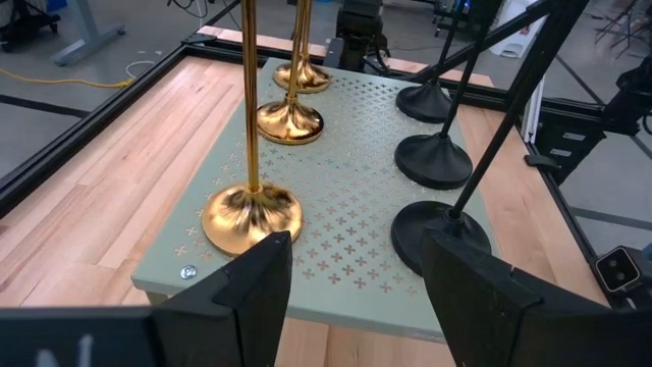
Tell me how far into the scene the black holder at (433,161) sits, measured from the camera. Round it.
About 28 centimeters.
